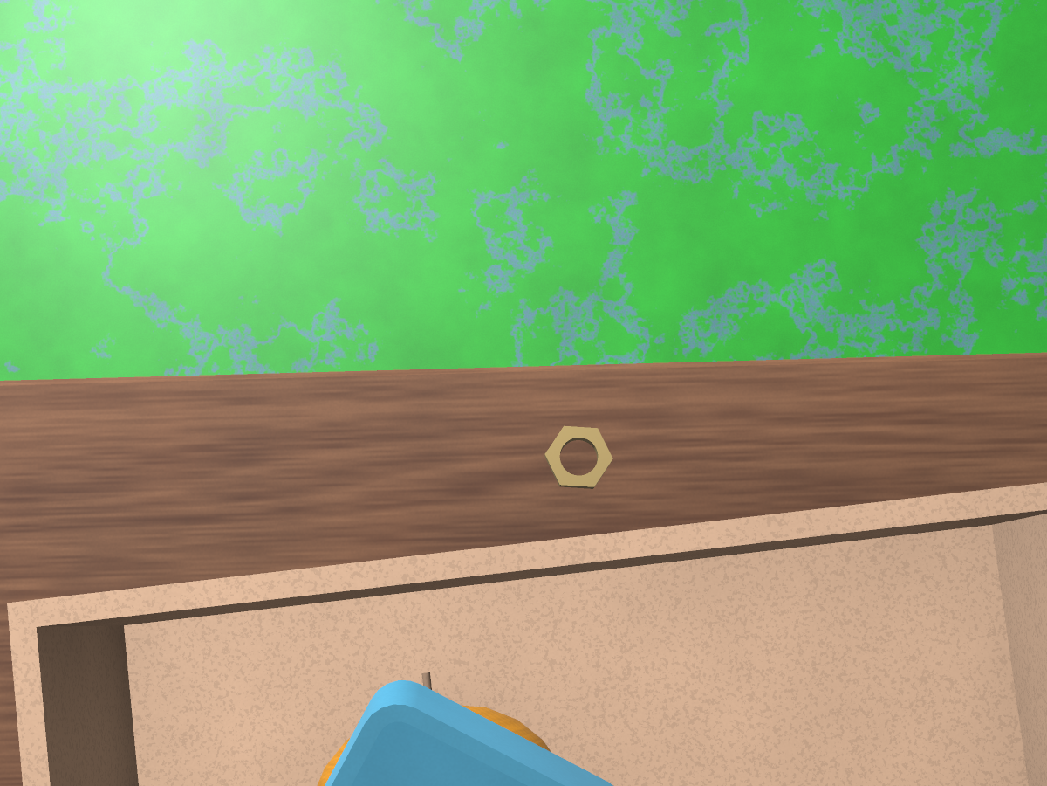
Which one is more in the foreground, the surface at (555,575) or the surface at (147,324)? Going with the surface at (555,575).
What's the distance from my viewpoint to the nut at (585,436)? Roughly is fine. Maybe 66 cm.
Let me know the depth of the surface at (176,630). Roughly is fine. The depth is 66 cm.
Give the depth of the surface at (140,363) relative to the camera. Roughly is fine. 138 cm.
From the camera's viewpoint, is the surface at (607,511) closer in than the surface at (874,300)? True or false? True.
